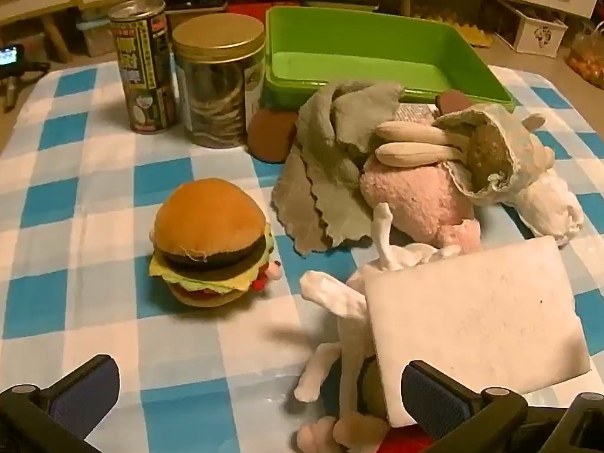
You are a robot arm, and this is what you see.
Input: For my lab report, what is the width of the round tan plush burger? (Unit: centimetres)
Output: about 7.7 centimeters
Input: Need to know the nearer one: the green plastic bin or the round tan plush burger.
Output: the round tan plush burger
